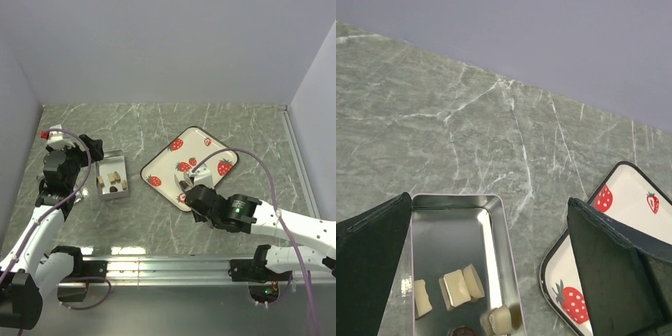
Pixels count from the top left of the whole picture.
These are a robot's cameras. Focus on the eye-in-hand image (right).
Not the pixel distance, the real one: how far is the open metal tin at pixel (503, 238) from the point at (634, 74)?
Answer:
45.1 centimetres
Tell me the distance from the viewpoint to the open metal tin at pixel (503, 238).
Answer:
35.1 centimetres
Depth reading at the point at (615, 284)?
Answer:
8.8 centimetres
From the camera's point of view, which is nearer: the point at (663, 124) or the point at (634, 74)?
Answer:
the point at (634, 74)
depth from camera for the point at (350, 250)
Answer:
8.9 centimetres
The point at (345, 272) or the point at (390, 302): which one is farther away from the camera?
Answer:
the point at (390, 302)
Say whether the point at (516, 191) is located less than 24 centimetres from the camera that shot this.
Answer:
no
